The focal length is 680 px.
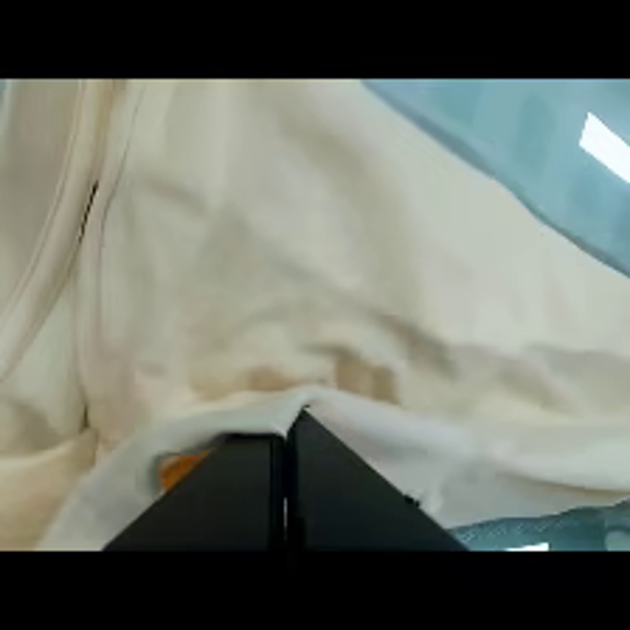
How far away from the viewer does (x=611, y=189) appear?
1.457 feet

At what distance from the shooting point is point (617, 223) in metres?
0.46

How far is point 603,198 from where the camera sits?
0.44m

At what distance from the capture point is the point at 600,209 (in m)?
0.44
